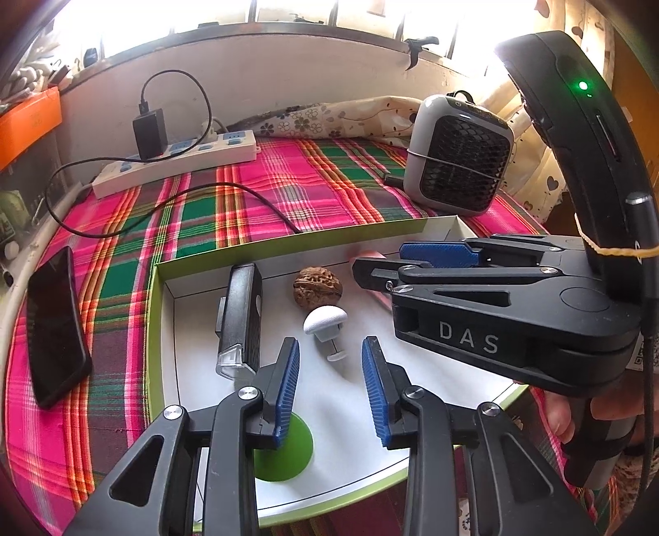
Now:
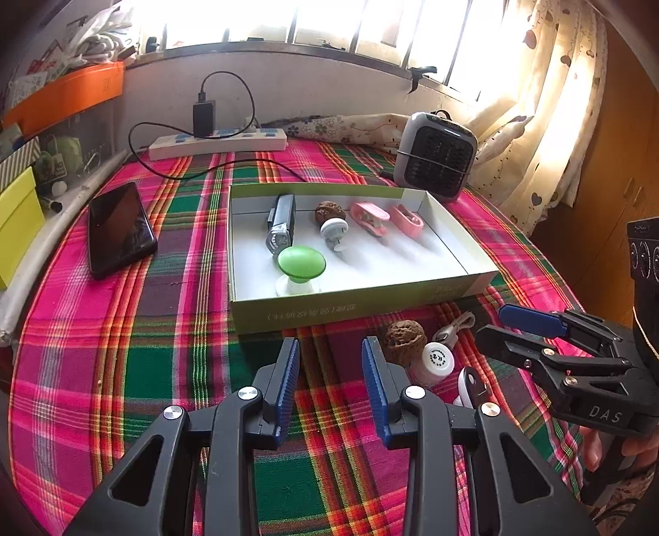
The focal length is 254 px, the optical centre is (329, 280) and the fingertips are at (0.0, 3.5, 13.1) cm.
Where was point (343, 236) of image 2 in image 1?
[340, 331]
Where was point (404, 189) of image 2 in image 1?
[427, 218]
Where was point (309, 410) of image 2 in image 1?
out of view
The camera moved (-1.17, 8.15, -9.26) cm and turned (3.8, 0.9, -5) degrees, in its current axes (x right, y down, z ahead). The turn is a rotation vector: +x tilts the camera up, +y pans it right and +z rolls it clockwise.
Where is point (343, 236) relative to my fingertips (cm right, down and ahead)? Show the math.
Match in image 1: (340, 331)
Lens distortion: small
With the camera's turn undone = (340, 331) rotated by (-3.8, -0.9, 5) degrees = (331, 349)
Disparity in y = 349 - 236 = 113 px
Pixels from centre = 349 - 280 = 69 px
Depth = (focal length * move down - pixels from centre * move ahead) / disparity = (254 * 8.15 - 69 * (-9.26)) / 113 = (2070.1 - (-638.94)) / 113 = 2709.04 / 113 = 24.0 cm
Right of the camera = (x - centre x) * depth / focal length = (343 - 329) * 24.0 / 254 = 1.3 cm
Down from the camera = (y - centre y) * depth / focal length = (236 - 280) * 24.0 / 254 = -4.2 cm
From the fingertips = (right, down, depth) - fingertips = (1.3, -4.2, 24.0) - (0.0, 3.5, 13.1) = (1.3, -7.7, 10.9) cm
If I closed now, would that point be between the fingertips? no
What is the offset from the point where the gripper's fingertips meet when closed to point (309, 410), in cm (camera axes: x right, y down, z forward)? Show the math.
Match in image 1: out of view, so can't triangulate
Depth by eye ≈ 13.5 cm
Right of the camera ≈ -1.2 cm
Down from the camera ≈ 7.6 cm
From the fingertips = (right, down, depth) - fingertips = (-1.2, 7.6, 13.5) - (0.0, 3.5, 13.1) = (-1.2, 4.1, 0.4) cm
If I closed now, would that point be between the fingertips? no
